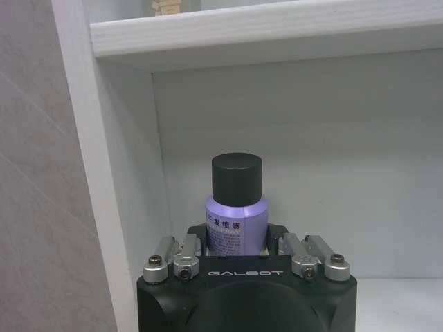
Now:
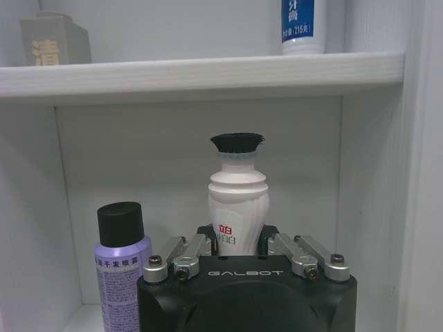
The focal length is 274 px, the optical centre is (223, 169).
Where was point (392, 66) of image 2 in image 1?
out of view
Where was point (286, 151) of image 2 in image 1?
[402, 117]
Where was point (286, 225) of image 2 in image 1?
[395, 201]
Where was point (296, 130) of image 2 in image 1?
[415, 92]
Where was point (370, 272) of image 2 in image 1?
out of view
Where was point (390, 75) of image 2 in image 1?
out of view
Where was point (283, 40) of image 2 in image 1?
out of view
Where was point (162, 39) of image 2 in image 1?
out of view
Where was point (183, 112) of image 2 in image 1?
[284, 77]
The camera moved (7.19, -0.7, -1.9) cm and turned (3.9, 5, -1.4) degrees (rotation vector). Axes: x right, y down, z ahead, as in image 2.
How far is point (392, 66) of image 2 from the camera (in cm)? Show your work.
Same point in image 1: out of view, so can't triangulate
Estimated depth ≈ 16.1 cm
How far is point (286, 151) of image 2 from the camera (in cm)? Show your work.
Same point in image 1: (402, 117)
Lens distortion: small
Without the rotation = (402, 117) rotated by (-3.9, -5, 1.4) degrees = (369, 142)
Shift in x = 369 - 286 = 83 px
Pixels from centre = 369 - 223 = 146 px
Depth = (focal length * move right - pixels from centre * move ahead) / shift = (274 * 7.19 - 146 * (-1.9)) / 83 = (1970.06 - (-277.4)) / 83 = 2247.46 / 83 = 27.1 cm
